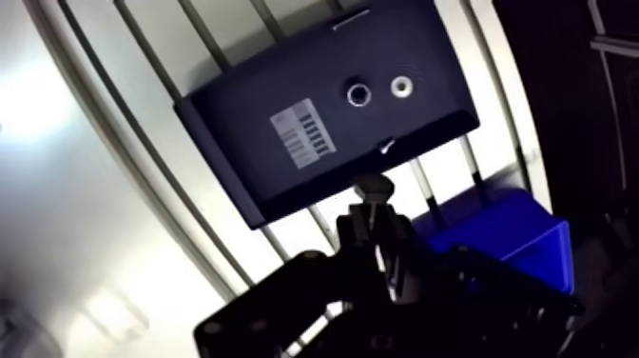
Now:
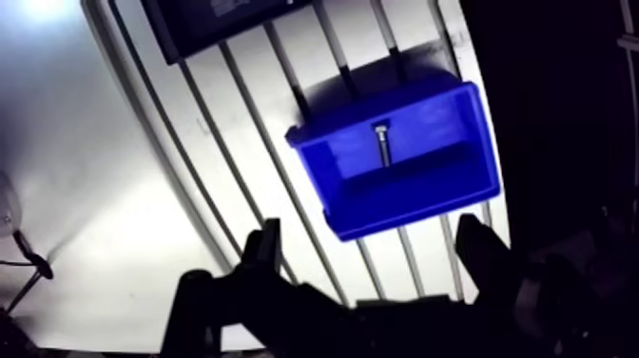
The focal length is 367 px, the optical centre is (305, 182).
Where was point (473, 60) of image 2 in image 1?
[541, 172]
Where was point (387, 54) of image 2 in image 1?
[471, 184]
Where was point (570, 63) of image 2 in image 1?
[553, 79]
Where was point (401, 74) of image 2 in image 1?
[484, 198]
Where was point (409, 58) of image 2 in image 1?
[490, 185]
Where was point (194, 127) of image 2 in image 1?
hidden
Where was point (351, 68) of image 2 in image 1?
[439, 200]
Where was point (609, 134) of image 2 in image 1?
[596, 137]
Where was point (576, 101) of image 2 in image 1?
[563, 113]
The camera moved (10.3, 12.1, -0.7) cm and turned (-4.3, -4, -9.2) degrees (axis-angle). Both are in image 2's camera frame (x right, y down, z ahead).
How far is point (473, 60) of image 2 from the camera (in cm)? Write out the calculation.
Same point in image 1: (541, 172)
Lens distortion: too large to triangulate
Depth ≈ 30.0 cm
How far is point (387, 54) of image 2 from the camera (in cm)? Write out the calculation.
Same point in image 1: (471, 184)
Lens distortion: too large to triangulate
Depth ≈ 31.2 cm
